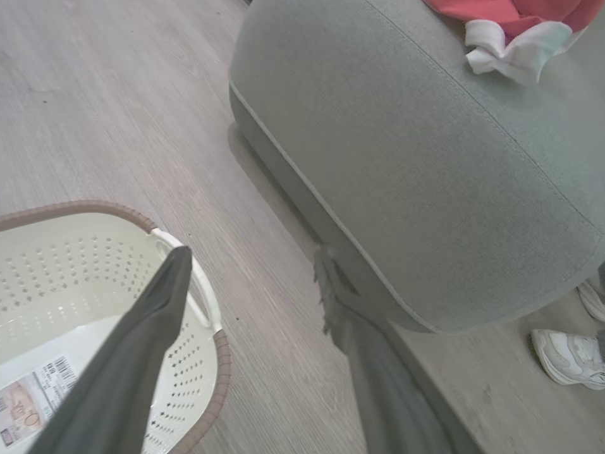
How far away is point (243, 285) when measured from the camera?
473 millimetres

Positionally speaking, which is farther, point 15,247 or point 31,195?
point 31,195

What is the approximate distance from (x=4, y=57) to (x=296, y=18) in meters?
0.51

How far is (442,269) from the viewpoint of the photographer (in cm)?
40.3

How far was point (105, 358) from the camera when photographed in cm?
6.1

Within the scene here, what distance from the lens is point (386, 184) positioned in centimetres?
40.7

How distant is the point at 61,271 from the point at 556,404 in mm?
958

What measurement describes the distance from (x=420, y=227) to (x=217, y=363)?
11.17 inches

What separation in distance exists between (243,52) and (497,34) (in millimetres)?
344

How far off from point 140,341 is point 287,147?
17.61 inches

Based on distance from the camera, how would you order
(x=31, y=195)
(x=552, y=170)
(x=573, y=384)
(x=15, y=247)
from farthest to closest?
(x=573, y=384) > (x=31, y=195) > (x=552, y=170) > (x=15, y=247)

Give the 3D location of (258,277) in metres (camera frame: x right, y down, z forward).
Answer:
(-0.072, 0.082, 0.495)

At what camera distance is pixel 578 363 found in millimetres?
723

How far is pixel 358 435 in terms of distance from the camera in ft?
1.48

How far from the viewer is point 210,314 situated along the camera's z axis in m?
0.27

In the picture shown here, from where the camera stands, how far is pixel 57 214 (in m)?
0.25

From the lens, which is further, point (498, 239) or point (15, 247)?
point (498, 239)

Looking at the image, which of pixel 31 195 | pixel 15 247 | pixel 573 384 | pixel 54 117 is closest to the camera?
pixel 15 247

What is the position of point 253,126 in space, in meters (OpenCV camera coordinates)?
(-0.085, -0.175, 0.524)

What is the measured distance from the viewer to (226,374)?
25.6 cm

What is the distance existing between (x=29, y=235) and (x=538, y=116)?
0.52 m

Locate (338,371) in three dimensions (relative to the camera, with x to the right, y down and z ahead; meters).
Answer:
(0.053, 0.220, 0.486)

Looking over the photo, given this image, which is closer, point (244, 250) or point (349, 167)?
point (349, 167)
